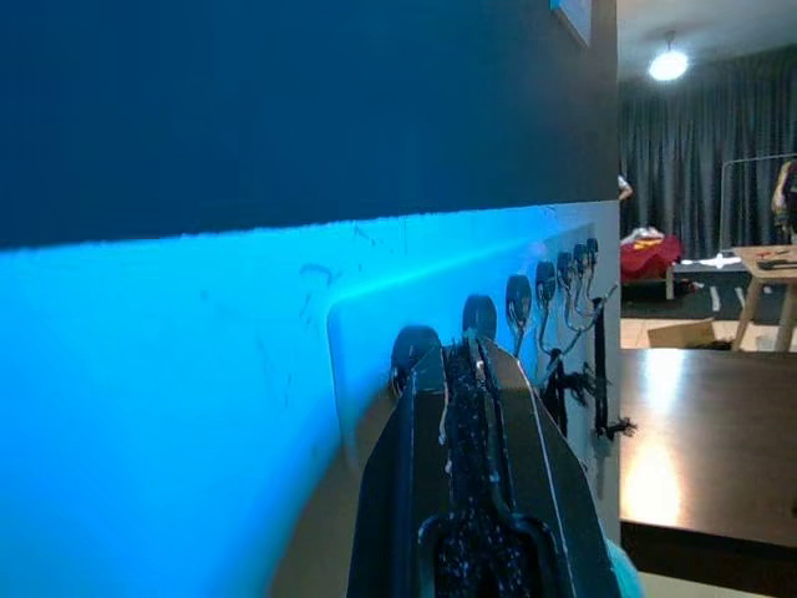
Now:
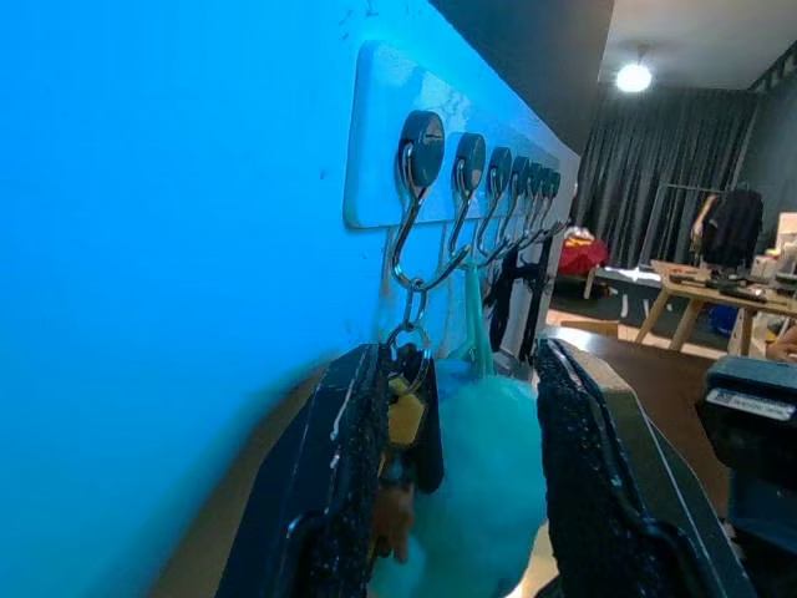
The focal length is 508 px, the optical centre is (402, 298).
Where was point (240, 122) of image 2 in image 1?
[216, 474]
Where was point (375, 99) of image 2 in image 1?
[355, 354]
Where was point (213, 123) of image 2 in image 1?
[189, 494]
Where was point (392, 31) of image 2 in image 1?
[361, 276]
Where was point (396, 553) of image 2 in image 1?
out of view
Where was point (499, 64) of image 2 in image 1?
[495, 196]
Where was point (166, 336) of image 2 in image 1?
out of view
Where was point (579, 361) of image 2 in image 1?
on the gripper
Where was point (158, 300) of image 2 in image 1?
out of view
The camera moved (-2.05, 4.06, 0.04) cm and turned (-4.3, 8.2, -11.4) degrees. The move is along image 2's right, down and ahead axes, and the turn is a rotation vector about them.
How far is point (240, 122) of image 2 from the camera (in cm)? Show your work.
In image 1: (216, 474)
Lens distortion: small
Corrected for the turn = (216, 474) rotated by (4.3, -8.2, 11.4) degrees = (104, 394)
Disparity in y = 394 - 122 = 272 px
Pixels from centre = 394 - 298 = 96 px
Depth = (focal length · move down - pixels from centre · move ahead) / disparity = (508 · 4.06 - 96 · 0.04) / 272 = (2062.48 - 3.84) / 272 = 2058.64 / 272 = 7.6 cm
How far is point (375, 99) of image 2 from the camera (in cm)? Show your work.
In image 1: (355, 354)
Lens distortion: small
Corrected for the turn = (355, 354) rotated by (4.3, -8.2, 11.4) degrees = (274, 299)
Disparity in y = 299 - 99 = 200 px
Pixels from centre = 299 - 298 = 1 px
Depth = (focal length · move down - pixels from centre · move ahead) / disparity = (508 · 4.06 - 1 · 0.04) / 200 = (2062.48 - 0.04) / 200 = 2062.44 / 200 = 10.3 cm
